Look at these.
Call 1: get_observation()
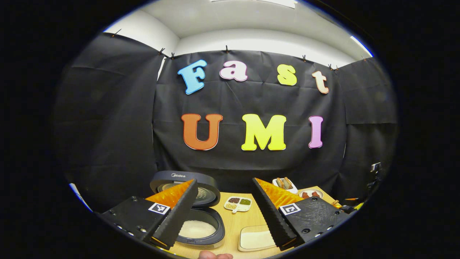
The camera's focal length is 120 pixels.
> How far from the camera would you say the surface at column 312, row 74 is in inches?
The surface at column 312, row 74 lies at roughly 30.2 inches from the camera.
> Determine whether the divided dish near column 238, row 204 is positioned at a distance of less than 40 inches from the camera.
Yes
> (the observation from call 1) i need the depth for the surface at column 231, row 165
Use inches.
Relative to the camera, the surface at column 231, row 165 sits at a depth of 31.1 inches.
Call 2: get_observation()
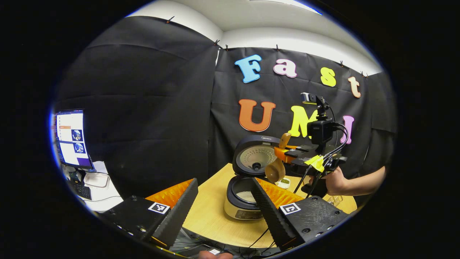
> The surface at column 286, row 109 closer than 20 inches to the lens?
No
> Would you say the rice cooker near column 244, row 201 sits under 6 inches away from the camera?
No
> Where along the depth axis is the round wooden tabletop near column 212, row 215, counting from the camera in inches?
The camera depth at the round wooden tabletop near column 212, row 215 is 13.3 inches.
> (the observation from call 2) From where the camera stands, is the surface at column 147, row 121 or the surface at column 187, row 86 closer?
Of the surface at column 147, row 121 and the surface at column 187, row 86, nearest the camera position is the surface at column 147, row 121.
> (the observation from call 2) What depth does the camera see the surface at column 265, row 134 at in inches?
The distance between the lens and the surface at column 265, row 134 is 36.4 inches.
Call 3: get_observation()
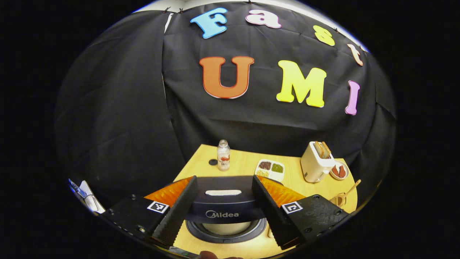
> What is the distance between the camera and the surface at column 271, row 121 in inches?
The z-distance from the camera to the surface at column 271, row 121 is 26.3 inches.
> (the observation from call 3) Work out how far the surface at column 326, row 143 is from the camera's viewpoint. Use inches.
The camera is separated from the surface at column 326, row 143 by 24.3 inches.
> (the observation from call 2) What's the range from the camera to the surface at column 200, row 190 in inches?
The picture puts the surface at column 200, row 190 at a depth of 20.0 inches.
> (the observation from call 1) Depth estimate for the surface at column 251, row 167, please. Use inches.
The surface at column 251, row 167 has a depth from the camera of 31.2 inches.
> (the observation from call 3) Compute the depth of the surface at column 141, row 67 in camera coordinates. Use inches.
The camera depth at the surface at column 141, row 67 is 16.3 inches.
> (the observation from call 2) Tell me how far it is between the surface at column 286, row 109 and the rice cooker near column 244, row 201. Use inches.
Measured point to point, the surface at column 286, row 109 and the rice cooker near column 244, row 201 are 32.7 inches apart.
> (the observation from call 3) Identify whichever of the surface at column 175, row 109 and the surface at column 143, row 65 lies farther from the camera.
Of the two, the surface at column 175, row 109 and the surface at column 143, row 65, the farther is the surface at column 175, row 109.
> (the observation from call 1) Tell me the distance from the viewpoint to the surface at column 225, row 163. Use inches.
Seen from the camera, the surface at column 225, row 163 lies at a depth of 31.2 inches.
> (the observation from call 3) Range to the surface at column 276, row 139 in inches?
Relative to the camera, the surface at column 276, row 139 sits at a depth of 28.2 inches.
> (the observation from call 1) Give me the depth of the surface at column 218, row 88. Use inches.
In camera coordinates, the surface at column 218, row 88 has a depth of 32.4 inches.
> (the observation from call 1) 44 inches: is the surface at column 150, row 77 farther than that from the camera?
No
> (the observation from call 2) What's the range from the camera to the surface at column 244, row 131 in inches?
The surface at column 244, row 131 lies at roughly 38.1 inches from the camera.
